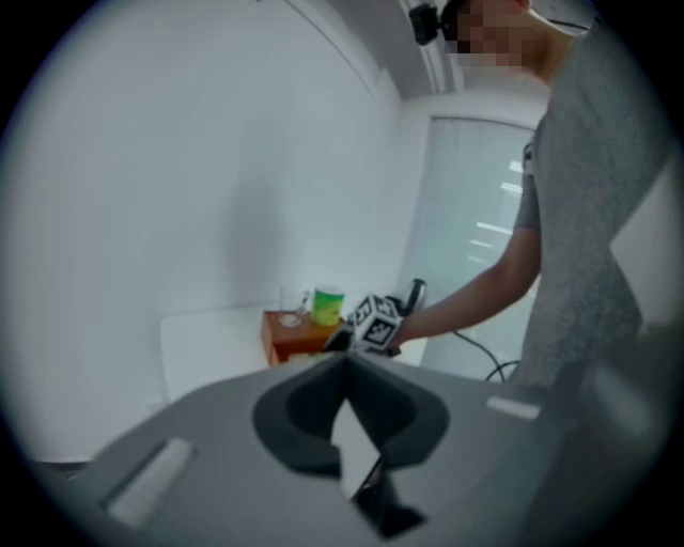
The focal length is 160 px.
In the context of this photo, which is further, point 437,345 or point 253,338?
point 437,345

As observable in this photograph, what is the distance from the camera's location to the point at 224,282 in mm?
488

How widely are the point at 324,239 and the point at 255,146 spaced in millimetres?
483

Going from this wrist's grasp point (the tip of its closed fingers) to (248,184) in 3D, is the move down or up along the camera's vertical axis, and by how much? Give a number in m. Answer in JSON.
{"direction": "up", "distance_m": 0.354}

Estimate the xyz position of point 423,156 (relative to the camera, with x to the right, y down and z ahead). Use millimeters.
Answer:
(647, -947, 1058)

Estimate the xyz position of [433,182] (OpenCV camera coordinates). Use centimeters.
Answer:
(67.6, -69.0, 103.1)

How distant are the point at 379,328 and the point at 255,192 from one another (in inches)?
22.55

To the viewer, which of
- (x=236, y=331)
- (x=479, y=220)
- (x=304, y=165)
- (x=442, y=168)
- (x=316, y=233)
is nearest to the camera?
(x=236, y=331)

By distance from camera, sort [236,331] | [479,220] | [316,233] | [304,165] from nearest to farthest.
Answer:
[236,331], [304,165], [316,233], [479,220]

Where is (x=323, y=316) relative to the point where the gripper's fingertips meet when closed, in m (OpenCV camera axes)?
(-0.068, 0.074, 0.347)

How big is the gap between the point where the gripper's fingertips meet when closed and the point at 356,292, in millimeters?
962

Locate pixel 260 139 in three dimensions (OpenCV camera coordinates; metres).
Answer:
(-0.288, -0.462, 0.423)

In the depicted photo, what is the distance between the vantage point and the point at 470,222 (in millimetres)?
904

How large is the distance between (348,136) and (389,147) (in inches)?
14.68

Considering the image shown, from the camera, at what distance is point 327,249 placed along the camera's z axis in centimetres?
79.8

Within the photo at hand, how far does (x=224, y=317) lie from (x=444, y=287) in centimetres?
122.8

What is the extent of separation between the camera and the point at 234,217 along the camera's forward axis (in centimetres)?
45.7

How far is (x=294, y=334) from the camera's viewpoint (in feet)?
1.271

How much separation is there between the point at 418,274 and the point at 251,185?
112.2cm

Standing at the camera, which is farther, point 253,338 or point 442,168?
point 442,168

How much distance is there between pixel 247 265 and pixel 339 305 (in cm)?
36.9

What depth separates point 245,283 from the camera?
550 millimetres

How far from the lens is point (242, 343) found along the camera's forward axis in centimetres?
37.8

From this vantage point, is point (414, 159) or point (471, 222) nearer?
point (471, 222)

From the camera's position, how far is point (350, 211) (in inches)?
32.91

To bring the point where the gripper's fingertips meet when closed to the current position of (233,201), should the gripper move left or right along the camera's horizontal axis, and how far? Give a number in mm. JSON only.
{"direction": "left", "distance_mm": 366}

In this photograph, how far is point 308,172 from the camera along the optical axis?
61.1 centimetres
